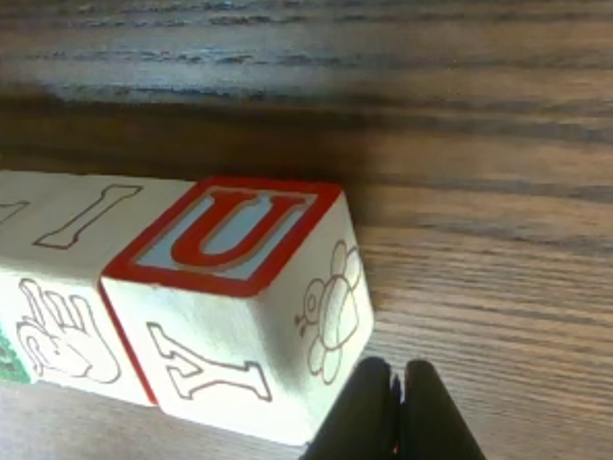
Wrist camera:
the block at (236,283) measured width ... 0.04 m.
